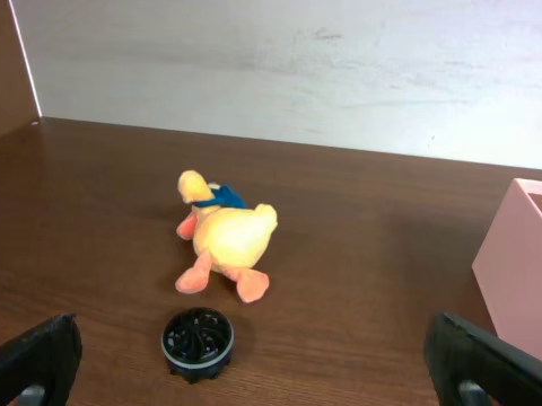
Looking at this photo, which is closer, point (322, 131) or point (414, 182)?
point (414, 182)

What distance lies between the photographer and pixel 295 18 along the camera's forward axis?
52.4 cm

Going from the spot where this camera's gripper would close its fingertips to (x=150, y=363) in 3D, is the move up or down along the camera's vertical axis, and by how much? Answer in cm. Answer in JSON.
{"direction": "down", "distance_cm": 8.5}

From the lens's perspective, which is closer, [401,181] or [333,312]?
[333,312]

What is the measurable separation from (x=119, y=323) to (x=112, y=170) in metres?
0.28

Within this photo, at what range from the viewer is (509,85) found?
0.53 metres

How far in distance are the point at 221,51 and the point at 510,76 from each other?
0.41 meters

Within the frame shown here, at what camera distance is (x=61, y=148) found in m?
0.56

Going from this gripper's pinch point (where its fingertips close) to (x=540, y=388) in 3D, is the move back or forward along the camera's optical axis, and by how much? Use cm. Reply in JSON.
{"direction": "back", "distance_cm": 3.4}

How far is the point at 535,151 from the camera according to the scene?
22.33 inches

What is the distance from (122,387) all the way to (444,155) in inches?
21.67

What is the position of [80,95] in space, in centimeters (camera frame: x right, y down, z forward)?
(-34.2, -19.4, 64.0)

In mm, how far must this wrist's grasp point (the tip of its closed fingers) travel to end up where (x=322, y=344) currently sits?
215

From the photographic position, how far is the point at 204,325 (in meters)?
0.27

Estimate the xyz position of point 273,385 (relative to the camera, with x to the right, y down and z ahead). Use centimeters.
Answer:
(0.2, 12.9, 25.8)

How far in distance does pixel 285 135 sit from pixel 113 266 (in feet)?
1.20

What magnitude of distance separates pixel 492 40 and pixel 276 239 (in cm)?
40.3

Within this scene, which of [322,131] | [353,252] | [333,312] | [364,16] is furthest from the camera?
[322,131]

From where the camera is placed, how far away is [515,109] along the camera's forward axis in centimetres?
54.1

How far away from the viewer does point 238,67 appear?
0.57 metres

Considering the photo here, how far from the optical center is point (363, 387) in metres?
0.26

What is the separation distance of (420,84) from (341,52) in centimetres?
12.4

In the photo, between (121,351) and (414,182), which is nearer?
(121,351)

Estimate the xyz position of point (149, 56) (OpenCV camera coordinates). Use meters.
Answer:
(-0.198, -0.237, 0.585)

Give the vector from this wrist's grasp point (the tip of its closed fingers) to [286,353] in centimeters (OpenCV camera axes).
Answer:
(1.6, 8.2, 18.6)

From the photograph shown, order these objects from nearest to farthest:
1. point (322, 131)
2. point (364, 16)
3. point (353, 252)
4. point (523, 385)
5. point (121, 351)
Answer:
point (523, 385) < point (121, 351) < point (353, 252) < point (364, 16) < point (322, 131)

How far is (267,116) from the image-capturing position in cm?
60.6
